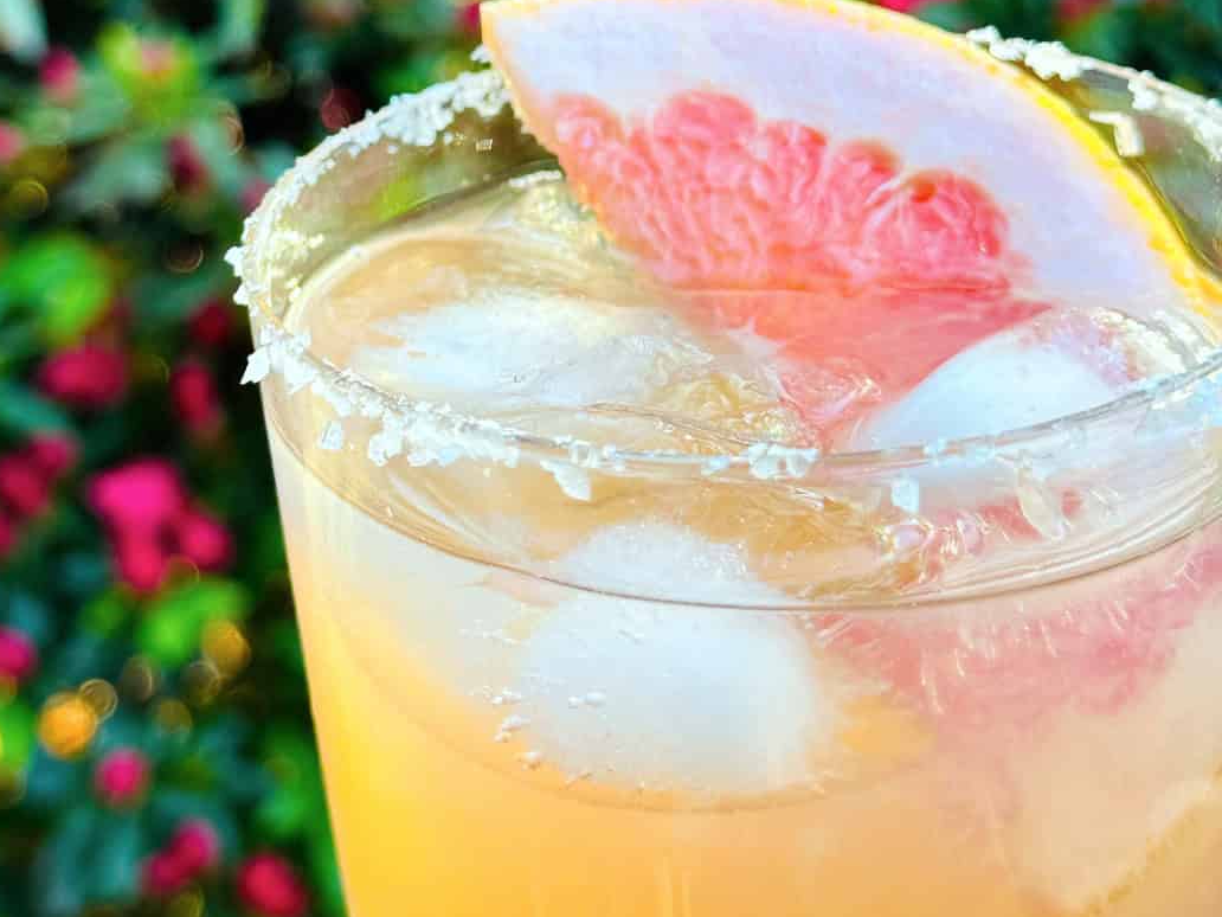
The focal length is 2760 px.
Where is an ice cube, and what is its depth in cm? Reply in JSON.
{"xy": [1029, 376], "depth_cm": 22.6}
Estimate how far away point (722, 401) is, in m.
0.239
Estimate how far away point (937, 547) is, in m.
0.213
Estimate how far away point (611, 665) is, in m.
0.219
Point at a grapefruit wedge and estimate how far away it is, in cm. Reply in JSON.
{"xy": [830, 170], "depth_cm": 24.3}
